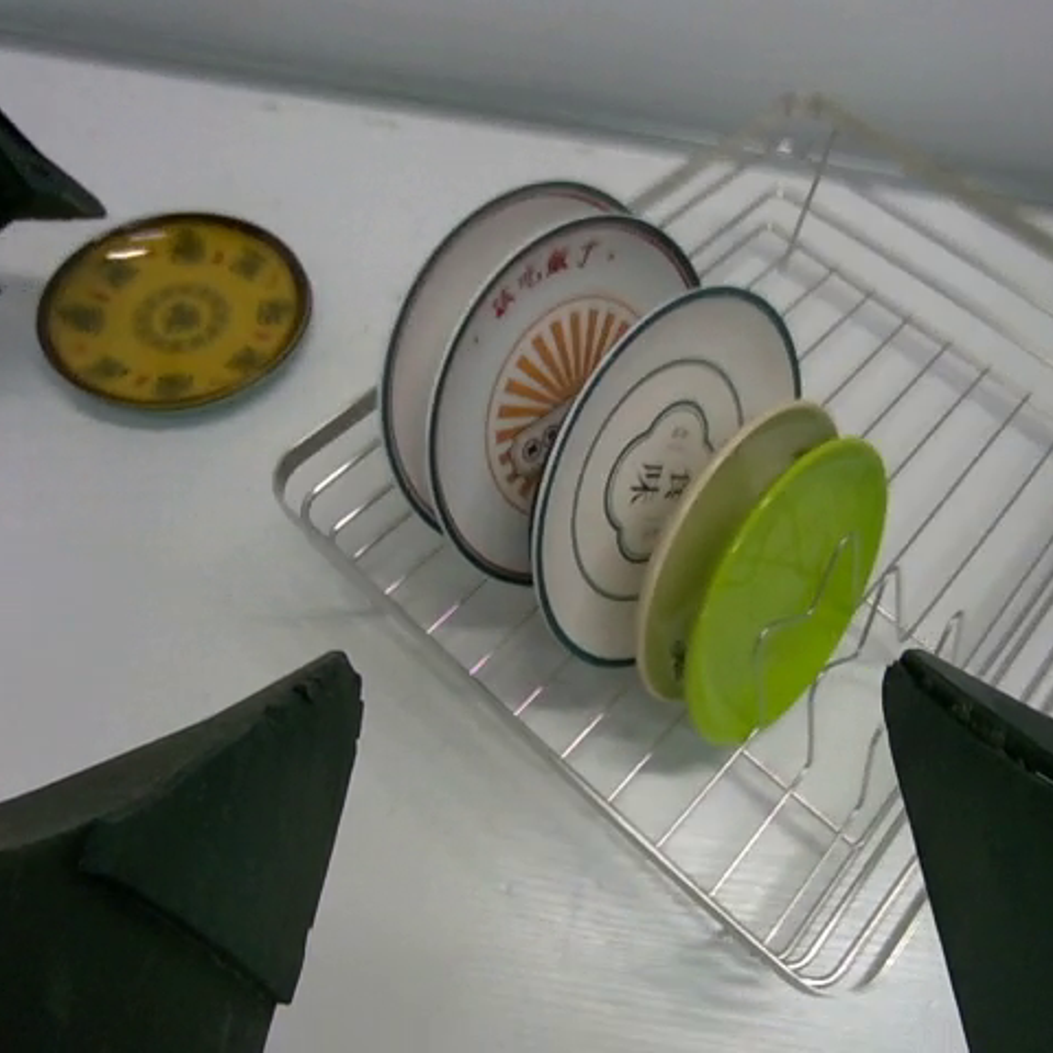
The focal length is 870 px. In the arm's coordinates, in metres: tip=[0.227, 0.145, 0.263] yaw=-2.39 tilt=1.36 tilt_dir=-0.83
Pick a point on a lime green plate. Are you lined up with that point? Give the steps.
Lime green plate: pixel (790, 580)
Where the gripper would land if lowered vertically: (583, 884)
Error right in the image ~ 0.082 m
Error up in the image ~ 0.108 m
Image right, in the arm's axes = (cos(yaw), sin(yaw)) = (cos(-2.39), sin(-2.39)) = (-0.731, -0.683)
Image up, in the arm's axes = (-sin(yaw), cos(yaw)) = (0.683, -0.731)
Move = error right * image right + error up * image up = 0.082 * (-0.731, -0.683) + 0.108 * (0.683, -0.731) = (0.014, -0.135) m
Target = tip + move = (0.227, 0.145) + (0.014, -0.135) = (0.241, 0.010) m
Length of the move = sqrt(0.014**2 + (-0.135)**2) = 0.136 m
Lined up (within 0.02 m)? 0.136 >= 0.02, so no
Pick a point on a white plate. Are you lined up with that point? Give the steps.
White plate: pixel (709, 363)
Where the gripper would land if lowered vertically: (583, 884)
Error right in the image ~ 0.049 m
Error up in the image ~ 0.196 m
Image right, in the arm's axes = (cos(yaw), sin(yaw)) = (cos(-2.39), sin(-2.39)) = (-0.731, -0.683)
Image up, in the arm's axes = (-sin(yaw), cos(yaw)) = (0.683, -0.731)
Move = error right * image right + error up * image up = 0.049 * (-0.731, -0.683) + 0.196 * (0.683, -0.731) = (0.098, -0.177) m
Target = tip + move = (0.227, 0.145) + (0.098, -0.177) = (0.325, -0.032) m
Length of the move = sqrt(0.098**2 + (-0.177)**2) = 0.202 m
Lined up (within 0.02 m)? 0.202 >= 0.02, so no
